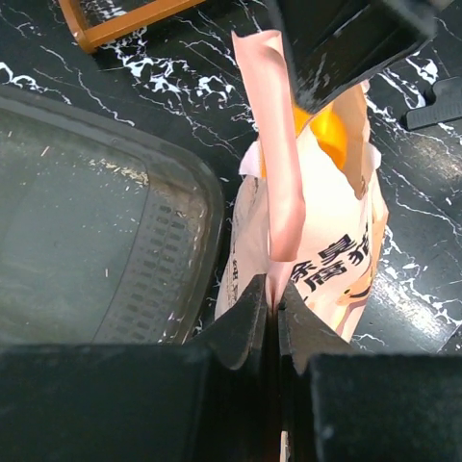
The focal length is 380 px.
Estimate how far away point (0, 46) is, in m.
0.450
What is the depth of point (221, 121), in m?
0.427
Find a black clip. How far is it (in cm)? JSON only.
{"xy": [451, 105], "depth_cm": 41.1}
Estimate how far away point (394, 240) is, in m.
0.402
